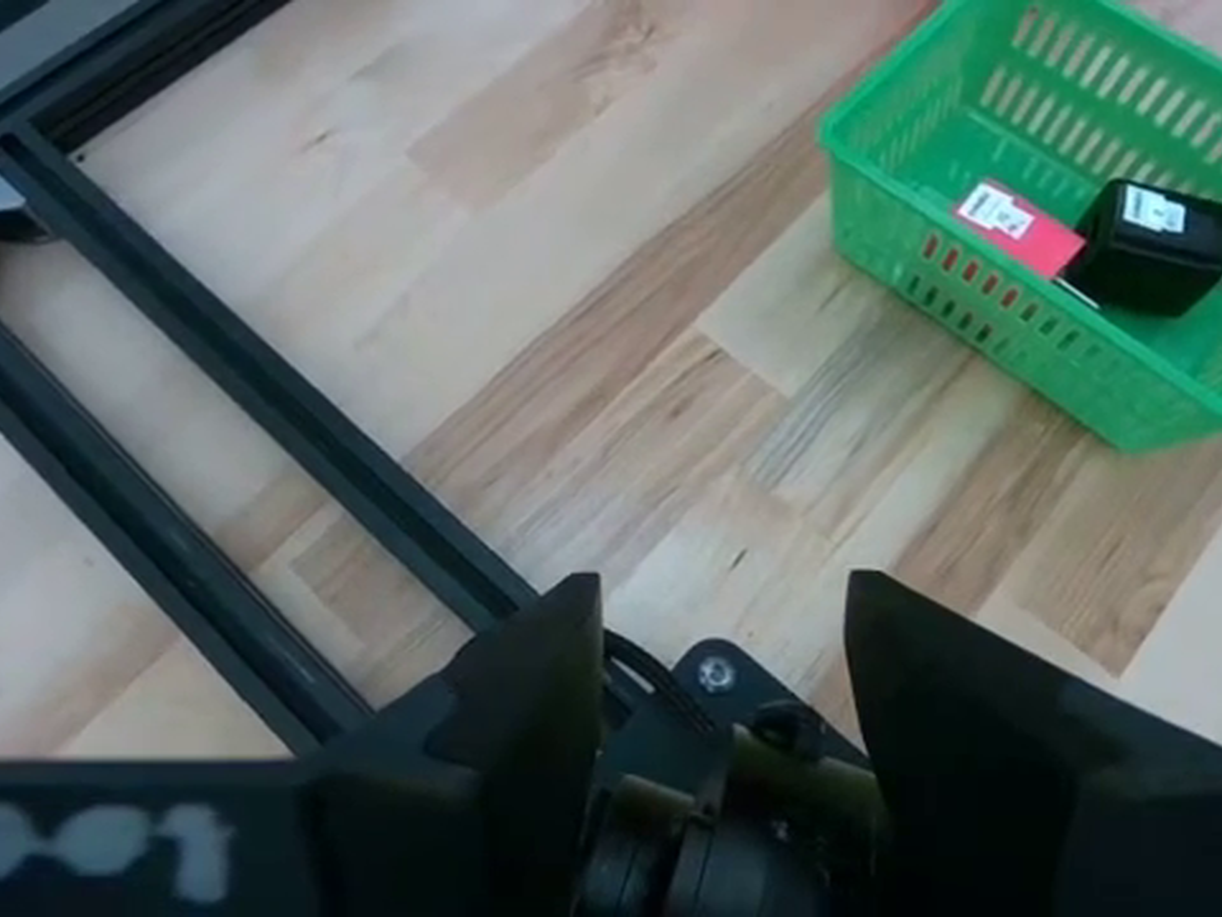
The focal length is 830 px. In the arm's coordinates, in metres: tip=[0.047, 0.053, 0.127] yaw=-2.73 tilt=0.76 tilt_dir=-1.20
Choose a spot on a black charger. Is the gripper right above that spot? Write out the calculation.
Black charger: at (1154, 245)
Where the gripper would land: (682, 716)
Gap right in the picture ≈ 0.152 m
Gap up in the picture ≈ 0.142 m
Picture right, in the arm's axes = (cos(yaw), sin(yaw)) = (cos(-2.73), sin(-2.73)) = (-0.916, -0.400)
Picture up, in the arm's axes = (-sin(yaw), cos(yaw)) = (0.400, -0.916)
Move = gap right * picture right + gap up * picture up = 0.152 * (-0.916, -0.400) + 0.142 * (0.400, -0.916) = (-0.082, -0.191) m
Goal = tip + move = (0.047, 0.053) + (-0.082, -0.191) = (-0.035, -0.138) m
Distance to move = sqrt((-0.082)^2 + (-0.191)^2) = 0.208 m
Lined up (within 0.02 m)? 0.208 >= 0.02, so no
